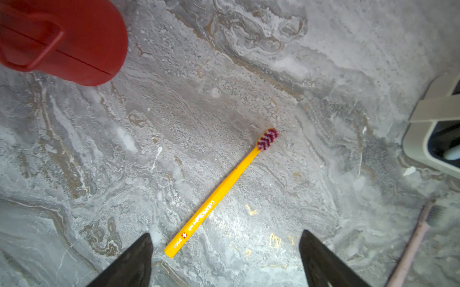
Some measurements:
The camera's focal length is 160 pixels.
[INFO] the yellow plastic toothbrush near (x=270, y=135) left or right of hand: right
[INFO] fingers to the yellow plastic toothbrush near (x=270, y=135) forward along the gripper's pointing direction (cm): 8.9
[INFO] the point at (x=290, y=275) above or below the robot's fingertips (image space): below
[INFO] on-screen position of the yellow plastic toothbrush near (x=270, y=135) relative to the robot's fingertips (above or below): above
